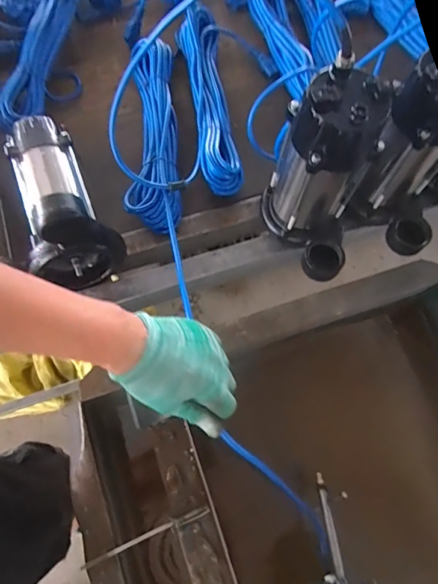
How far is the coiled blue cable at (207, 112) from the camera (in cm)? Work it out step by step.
Endpoints: (192, 5), (225, 196)
Real size ~ 30.4 cm
Size in pixels = sqrt((225 - 192)**2 + (196 - 5)**2) = 194 px
Focal length ~ 410 px
Depth = focal length * real size / size in pixels = 410 * 30.4 / 194 = 64.2 cm
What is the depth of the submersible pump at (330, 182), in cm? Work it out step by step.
Endpoints: (364, 71), (304, 273)
Real size ~ 25.3 cm
Size in pixels = sqrt((364 - 304)**2 + (273 - 71)**2) = 211 px
Depth = focal length * real size / size in pixels = 410 * 25.3 / 211 = 49.2 cm
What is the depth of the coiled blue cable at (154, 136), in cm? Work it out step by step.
Endpoints: (154, 42), (164, 234)
Real size ~ 29.2 cm
Size in pixels = sqrt((164 - 154)**2 + (234 - 42)**2) = 192 px
Depth = focal length * real size / size in pixels = 410 * 29.2 / 192 = 62.4 cm
